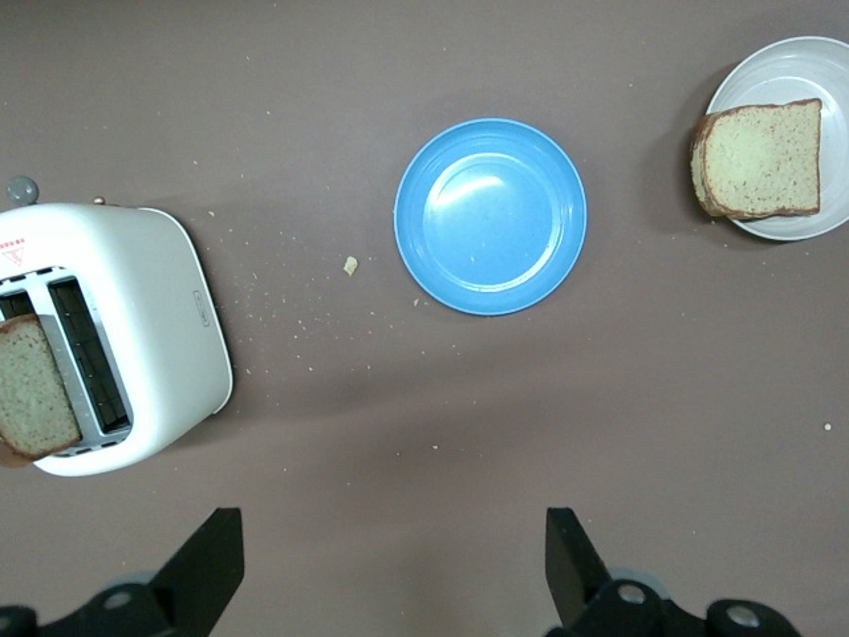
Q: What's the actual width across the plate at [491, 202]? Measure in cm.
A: About 19.7 cm
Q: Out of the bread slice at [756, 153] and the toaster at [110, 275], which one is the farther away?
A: The bread slice
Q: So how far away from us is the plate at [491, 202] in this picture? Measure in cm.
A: About 53.7 cm
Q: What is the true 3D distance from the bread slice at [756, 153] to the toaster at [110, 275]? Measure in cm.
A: About 60.1 cm
